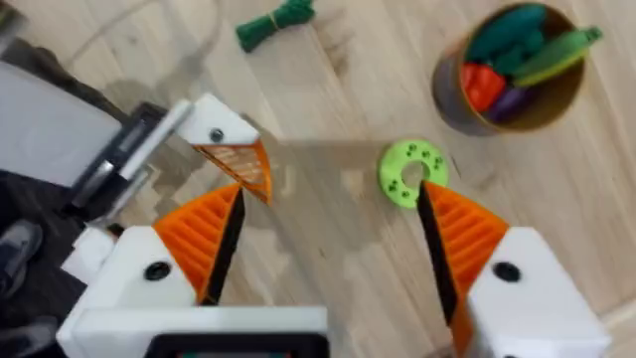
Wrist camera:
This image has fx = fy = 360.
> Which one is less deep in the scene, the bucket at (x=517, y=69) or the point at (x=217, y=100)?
The point at (x=217, y=100), it seems.
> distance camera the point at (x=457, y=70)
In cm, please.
I'd say 37.6cm.
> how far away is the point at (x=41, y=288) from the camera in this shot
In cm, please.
It's 121.2cm away.
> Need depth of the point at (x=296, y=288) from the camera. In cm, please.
The point at (x=296, y=288) sits about 47.7cm away.
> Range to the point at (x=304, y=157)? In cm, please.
About 46.2cm.
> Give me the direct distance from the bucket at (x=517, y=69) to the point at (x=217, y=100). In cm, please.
That's roughly 32.8cm.
